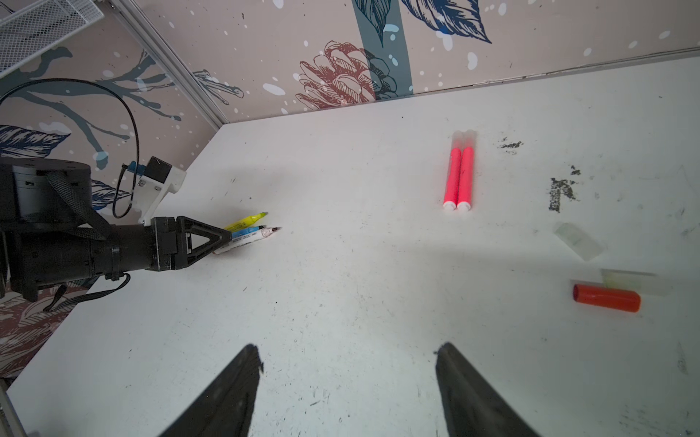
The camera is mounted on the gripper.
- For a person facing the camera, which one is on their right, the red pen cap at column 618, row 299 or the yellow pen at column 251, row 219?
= the yellow pen
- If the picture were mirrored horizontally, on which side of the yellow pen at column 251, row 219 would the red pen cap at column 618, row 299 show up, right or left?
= left
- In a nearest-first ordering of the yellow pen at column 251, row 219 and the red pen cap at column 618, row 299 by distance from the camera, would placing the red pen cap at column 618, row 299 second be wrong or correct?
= wrong
